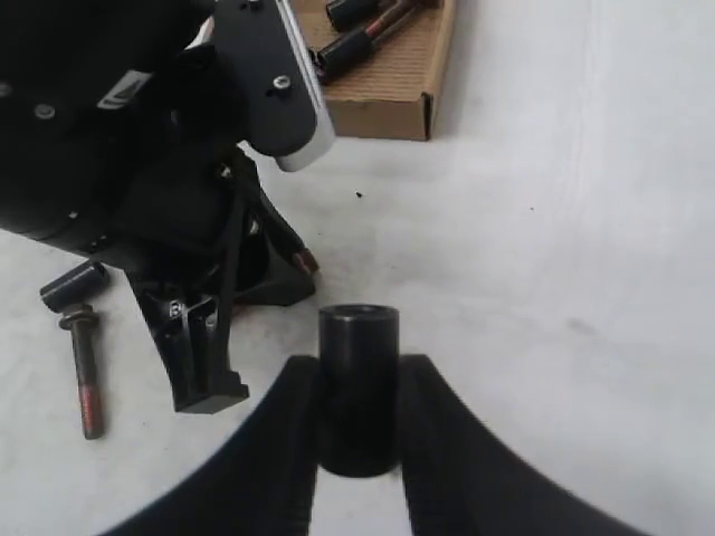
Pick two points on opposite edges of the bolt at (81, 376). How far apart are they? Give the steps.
Real size ~ 7.0 cm
Endpoints: (78, 305), (84, 434)
Size in the image = sqrt((84 - 78)**2 + (434 - 305)**2) = 129 px
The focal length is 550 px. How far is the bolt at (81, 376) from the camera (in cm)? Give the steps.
Distance from the camera = focal length * real size / size in the image = 550 * 7.0 / 129 = 29.8 cm
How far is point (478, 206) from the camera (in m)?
0.310
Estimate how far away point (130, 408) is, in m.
0.290
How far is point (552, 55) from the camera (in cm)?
34.9
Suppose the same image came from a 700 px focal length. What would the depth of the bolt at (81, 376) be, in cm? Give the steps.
Distance from the camera = focal length * real size / size in the image = 700 * 7.0 / 129 = 38.0 cm
